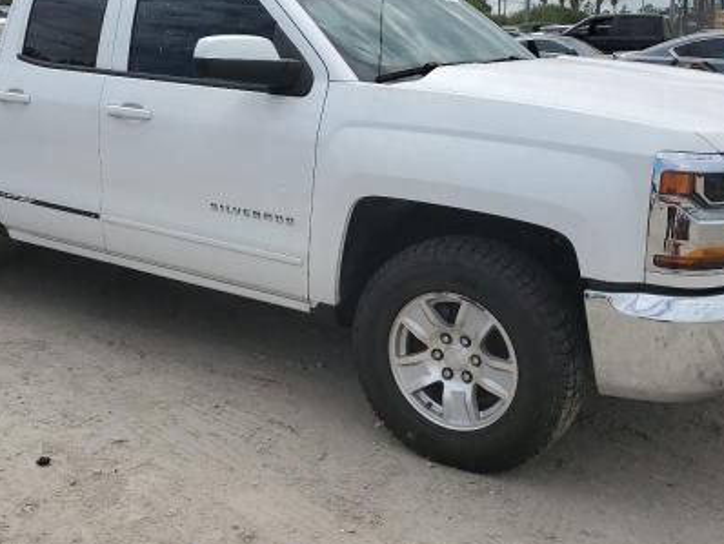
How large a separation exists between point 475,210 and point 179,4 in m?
1.82

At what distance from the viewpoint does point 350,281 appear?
13.2 ft

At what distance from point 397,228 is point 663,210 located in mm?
1119

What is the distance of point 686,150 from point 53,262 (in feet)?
15.1

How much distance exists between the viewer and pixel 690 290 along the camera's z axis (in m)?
3.27

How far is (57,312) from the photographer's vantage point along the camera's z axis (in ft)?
18.4

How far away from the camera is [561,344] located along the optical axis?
3452 mm

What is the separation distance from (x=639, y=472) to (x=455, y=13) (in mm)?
2272

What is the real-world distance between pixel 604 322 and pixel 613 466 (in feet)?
2.82

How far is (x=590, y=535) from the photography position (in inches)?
136

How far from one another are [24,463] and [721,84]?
10.3 ft

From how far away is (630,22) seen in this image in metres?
23.7

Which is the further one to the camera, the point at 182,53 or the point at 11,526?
the point at 182,53

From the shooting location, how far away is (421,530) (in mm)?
3427

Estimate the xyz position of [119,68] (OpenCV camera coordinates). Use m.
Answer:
(-1.11, -0.93, 4.55)

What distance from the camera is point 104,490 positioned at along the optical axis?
3.61 meters

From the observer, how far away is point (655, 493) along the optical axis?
12.3 ft

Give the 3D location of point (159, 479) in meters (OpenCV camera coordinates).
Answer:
(-0.74, 0.75, 3.69)

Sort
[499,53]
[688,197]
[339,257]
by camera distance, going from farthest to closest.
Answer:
[499,53], [339,257], [688,197]

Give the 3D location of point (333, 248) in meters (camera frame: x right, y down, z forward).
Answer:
(-0.11, -0.09, 3.90)

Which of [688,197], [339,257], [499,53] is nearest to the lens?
[688,197]

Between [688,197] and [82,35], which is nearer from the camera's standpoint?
[688,197]

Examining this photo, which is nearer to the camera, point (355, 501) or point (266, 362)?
point (355, 501)
